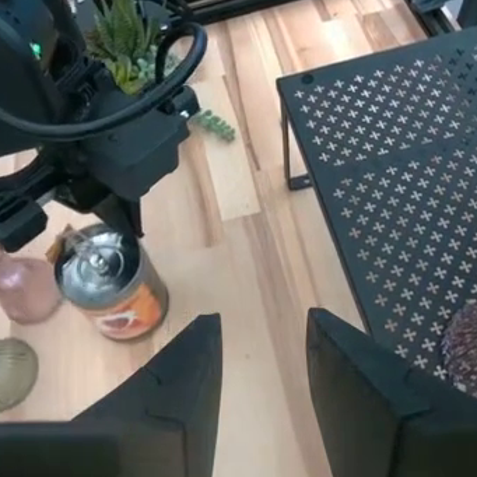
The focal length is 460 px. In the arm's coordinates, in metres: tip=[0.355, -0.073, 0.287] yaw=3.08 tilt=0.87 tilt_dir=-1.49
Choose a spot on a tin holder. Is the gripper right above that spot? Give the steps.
Tin holder: pixel (114, 288)
Where the gripper would land: (295, 446)
Offset right in the image: about -0.129 m
Offset up in the image: about 0.103 m
Image right, in the arm's axes = (cos(yaw), sin(yaw)) = (cos(3.08), sin(3.08)) = (-0.998, 0.062)
Image up, in the arm's axes = (-sin(yaw), cos(yaw)) = (-0.062, -0.998)
Move = offset right * image right + offset up * image up = -0.129 * (-0.998, 0.062) + 0.103 * (-0.062, -0.998) = (0.122, -0.111) m
Target = tip + move = (0.355, -0.073) + (0.122, -0.111) = (0.477, -0.184) m
Length of the move = sqrt(0.122^2 + (-0.111)^2) = 0.165 m
Lined up (within 0.02 m)? 0.165 >= 0.02, so no
